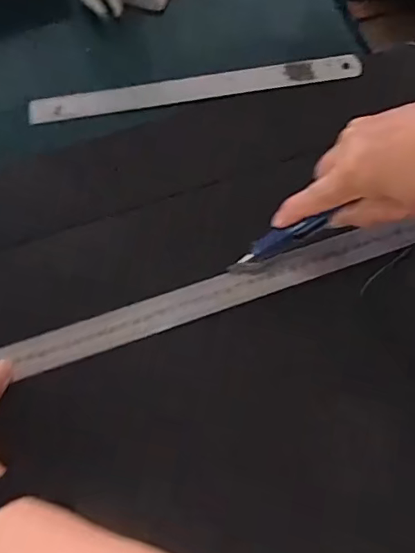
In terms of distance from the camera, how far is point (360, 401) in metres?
0.425

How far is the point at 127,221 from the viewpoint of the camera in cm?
46.6

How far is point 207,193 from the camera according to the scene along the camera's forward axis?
46.9 cm

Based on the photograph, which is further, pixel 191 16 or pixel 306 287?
pixel 191 16

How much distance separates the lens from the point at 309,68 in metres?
0.508

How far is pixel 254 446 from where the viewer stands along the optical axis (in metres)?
0.408

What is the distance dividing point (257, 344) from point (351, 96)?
26.0cm

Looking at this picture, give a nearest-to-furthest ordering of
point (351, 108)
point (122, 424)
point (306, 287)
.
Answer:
point (122, 424)
point (306, 287)
point (351, 108)

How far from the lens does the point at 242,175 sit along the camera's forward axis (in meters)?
0.476

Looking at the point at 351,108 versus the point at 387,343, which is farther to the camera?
the point at 351,108

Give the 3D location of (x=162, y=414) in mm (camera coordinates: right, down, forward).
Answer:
(-34, 101, 419)

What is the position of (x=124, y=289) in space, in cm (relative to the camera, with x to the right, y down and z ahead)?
(-7.1, 0.7, 45.5)

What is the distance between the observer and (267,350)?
0.443 metres

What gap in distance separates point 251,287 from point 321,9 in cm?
31.3

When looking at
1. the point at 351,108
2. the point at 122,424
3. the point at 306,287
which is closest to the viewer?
the point at 122,424

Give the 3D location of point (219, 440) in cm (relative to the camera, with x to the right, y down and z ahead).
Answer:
(0.9, 11.8, 41.1)

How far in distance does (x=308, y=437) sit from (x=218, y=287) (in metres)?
0.135

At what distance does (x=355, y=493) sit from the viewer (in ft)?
1.278

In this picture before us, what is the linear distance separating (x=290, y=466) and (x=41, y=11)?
51.4 cm

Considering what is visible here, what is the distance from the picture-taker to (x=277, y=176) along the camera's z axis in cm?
47.8

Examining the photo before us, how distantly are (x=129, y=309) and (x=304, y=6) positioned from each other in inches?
14.38

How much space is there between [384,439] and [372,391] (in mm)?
35

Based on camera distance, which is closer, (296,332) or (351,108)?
(296,332)
